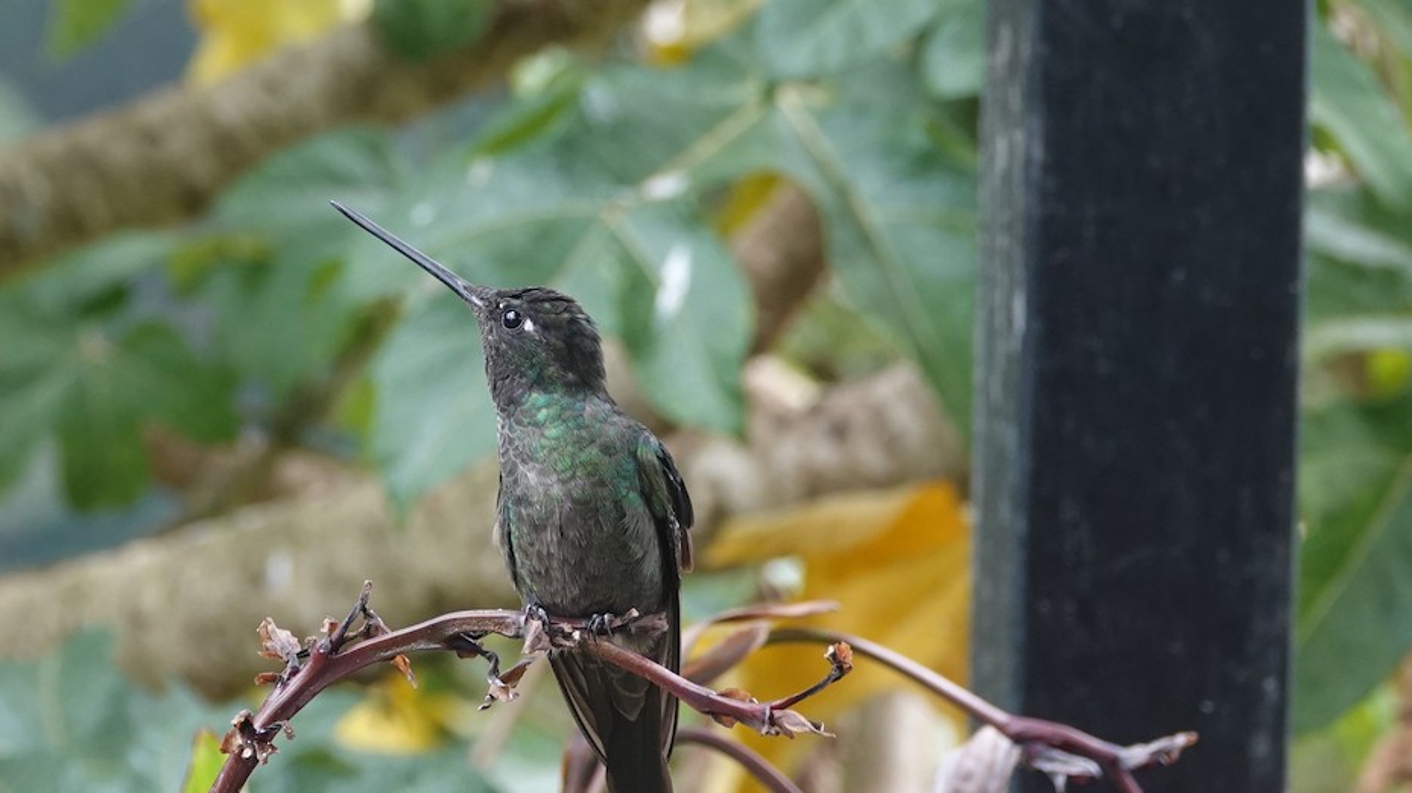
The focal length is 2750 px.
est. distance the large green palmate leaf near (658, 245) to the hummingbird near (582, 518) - 26.1 cm.
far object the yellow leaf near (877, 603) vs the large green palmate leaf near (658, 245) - The yellow leaf.
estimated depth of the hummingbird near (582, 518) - 50.5 cm.
